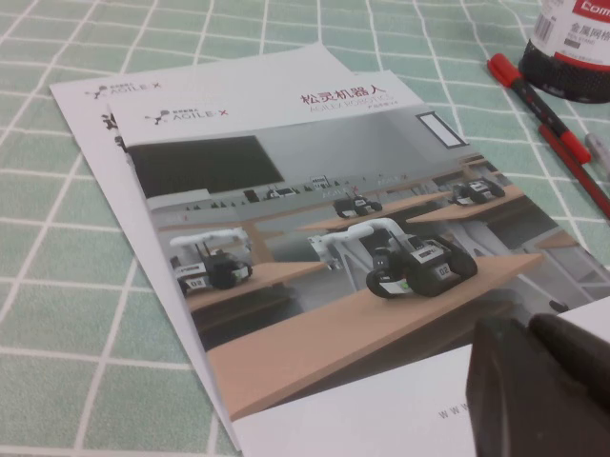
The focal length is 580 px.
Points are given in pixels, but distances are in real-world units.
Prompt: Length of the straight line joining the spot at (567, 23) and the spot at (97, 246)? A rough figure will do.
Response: Around 15 in

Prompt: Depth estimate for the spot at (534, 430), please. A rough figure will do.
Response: Around 3 in

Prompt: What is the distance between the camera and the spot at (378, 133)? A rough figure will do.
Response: Around 16 in

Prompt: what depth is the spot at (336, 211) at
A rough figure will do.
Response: Around 13 in

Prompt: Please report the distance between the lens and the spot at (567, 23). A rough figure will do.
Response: Around 17 in

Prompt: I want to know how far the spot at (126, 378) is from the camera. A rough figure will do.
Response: Around 9 in

